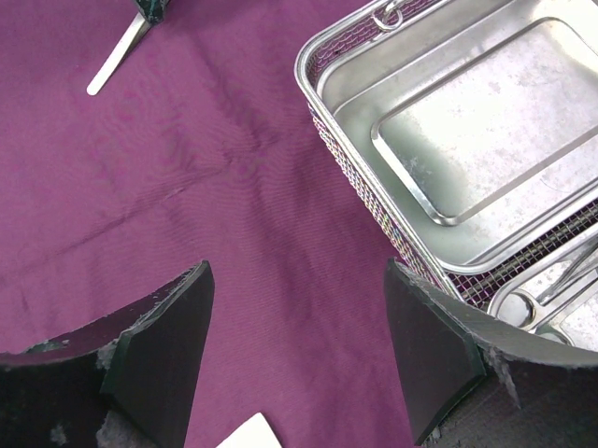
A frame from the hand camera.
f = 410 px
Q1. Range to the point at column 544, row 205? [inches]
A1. 10.6 inches

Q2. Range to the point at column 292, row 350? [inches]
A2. 10.3 inches

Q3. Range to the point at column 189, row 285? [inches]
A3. 4.6 inches

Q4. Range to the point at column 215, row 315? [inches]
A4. 10.7 inches

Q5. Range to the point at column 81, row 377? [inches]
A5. 2.4 inches

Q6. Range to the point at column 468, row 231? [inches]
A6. 10.6 inches

